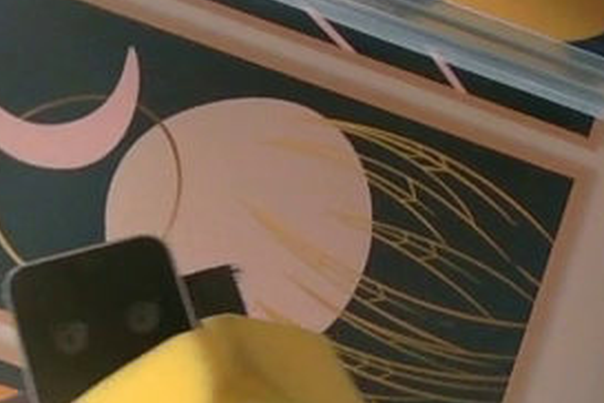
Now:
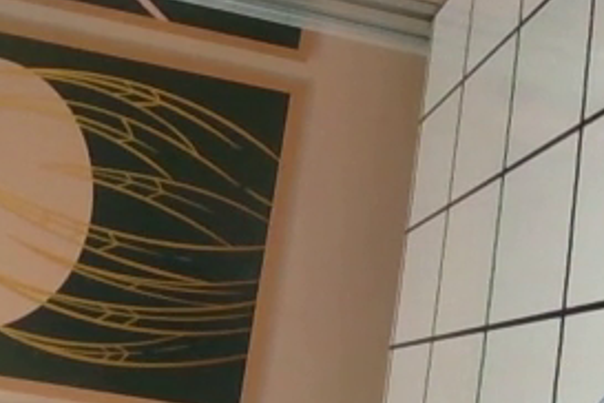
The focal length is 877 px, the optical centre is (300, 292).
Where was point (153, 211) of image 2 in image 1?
[423, 272]
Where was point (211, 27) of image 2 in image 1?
[506, 104]
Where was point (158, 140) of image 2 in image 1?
[438, 205]
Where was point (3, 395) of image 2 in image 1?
out of view
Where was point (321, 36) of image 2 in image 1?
out of view
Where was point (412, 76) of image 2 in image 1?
out of view
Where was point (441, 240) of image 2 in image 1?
out of view
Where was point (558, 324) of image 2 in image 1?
out of view
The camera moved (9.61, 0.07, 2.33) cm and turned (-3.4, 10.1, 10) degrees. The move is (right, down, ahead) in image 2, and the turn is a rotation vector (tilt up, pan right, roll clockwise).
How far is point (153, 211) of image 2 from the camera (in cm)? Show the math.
Same point in image 1: (423, 272)
Lens distortion: small
Corrected for the turn = (423, 272) rotated by (3.4, -10.1, -10) degrees = (259, 213)
Parallax in x = 259 − 153 = 106 px
Pixels from centre = 259 − 300 = -41 px
Depth = (focal length × move right − pixels from centre × move ahead) / parallax = (877 × 9.61 − (-41) × 2.33) / 106 = (8427.97 − (-95.53)) / 106 = 8523.5 / 106 = 80.4 cm
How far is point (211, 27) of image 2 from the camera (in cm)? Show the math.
Same point in image 1: (506, 104)
Lens distortion: small
Corrected for the turn = (506, 104) rotated by (3.4, -10.1, -10) degrees = (311, 34)
Parallax in x = 311 − 211 = 100 px
Pixels from centre = 311 − 300 = 11 px
Depth = (focal length × move right − pixels from centre × move ahead) / parallax = (877 × 9.61 − 11 × 2.33) / 100 = (8427.97 − 25.63) / 100 = 8402.34 / 100 = 84.0 cm
